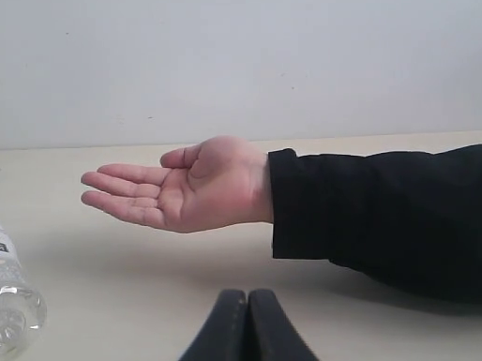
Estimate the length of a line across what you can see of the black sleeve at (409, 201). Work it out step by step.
True size ≈ 11.1 cm
Edge pixels: (407, 152), (413, 293)
Apparent size = √((413 − 407)² + (293 − 152)²) = 141 px
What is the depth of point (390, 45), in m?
0.633
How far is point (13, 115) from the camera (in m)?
0.670
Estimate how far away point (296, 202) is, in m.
0.349
